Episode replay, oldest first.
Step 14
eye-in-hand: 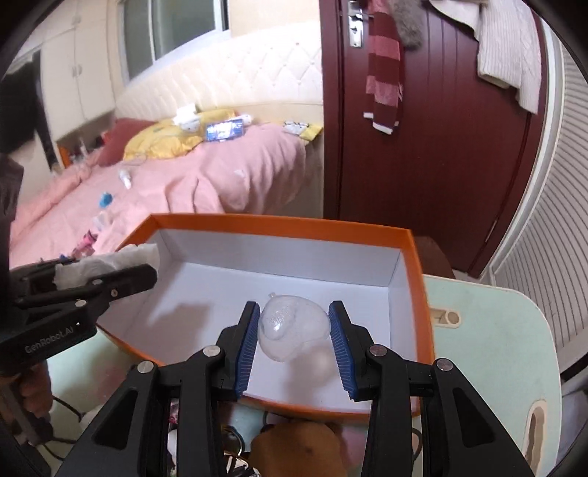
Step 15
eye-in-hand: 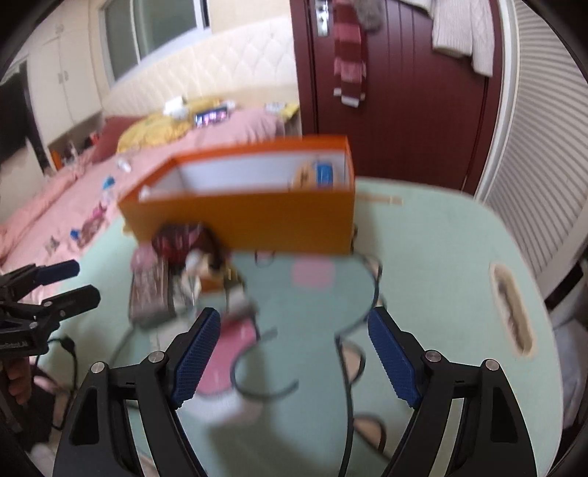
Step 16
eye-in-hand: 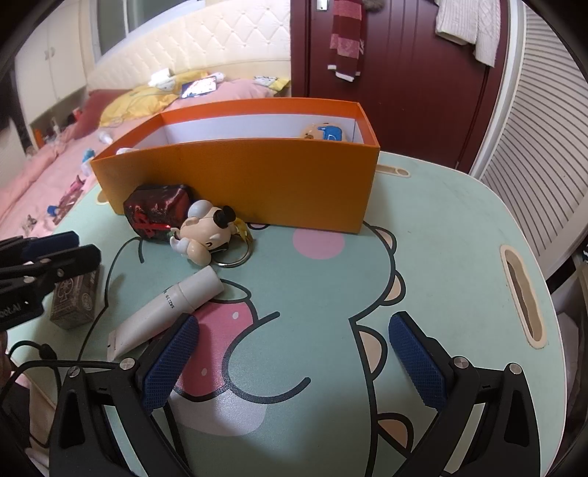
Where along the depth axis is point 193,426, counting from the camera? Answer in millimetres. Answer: 77 millimetres
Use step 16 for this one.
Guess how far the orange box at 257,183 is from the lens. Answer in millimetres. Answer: 137 millimetres
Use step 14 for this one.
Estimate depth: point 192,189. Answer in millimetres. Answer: 464 millimetres
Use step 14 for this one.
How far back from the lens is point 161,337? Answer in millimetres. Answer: 167 millimetres
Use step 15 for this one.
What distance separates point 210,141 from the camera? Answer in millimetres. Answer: 606 millimetres
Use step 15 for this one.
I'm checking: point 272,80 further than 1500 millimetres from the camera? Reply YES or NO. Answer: NO
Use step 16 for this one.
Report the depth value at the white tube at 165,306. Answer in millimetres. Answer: 104 millimetres
